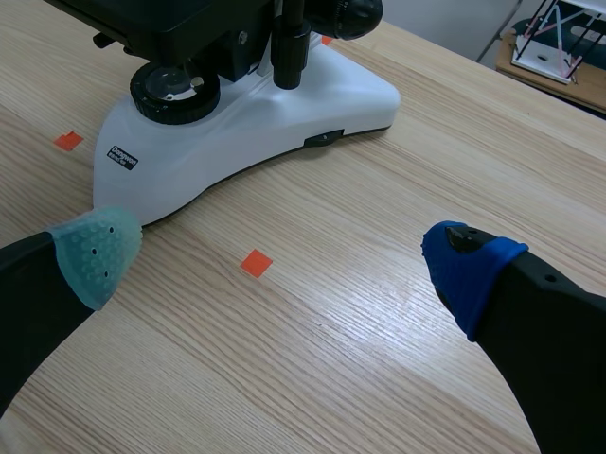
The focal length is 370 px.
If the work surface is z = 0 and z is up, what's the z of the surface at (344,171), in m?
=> 0.00 m
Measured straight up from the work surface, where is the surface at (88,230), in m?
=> 0.20 m
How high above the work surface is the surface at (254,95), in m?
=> 0.07 m
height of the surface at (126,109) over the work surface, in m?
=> 0.07 m
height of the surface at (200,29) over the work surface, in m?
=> 0.17 m
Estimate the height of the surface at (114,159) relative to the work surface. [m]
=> 0.06 m
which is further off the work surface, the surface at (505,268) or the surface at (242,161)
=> the surface at (505,268)
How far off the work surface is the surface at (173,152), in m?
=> 0.06 m
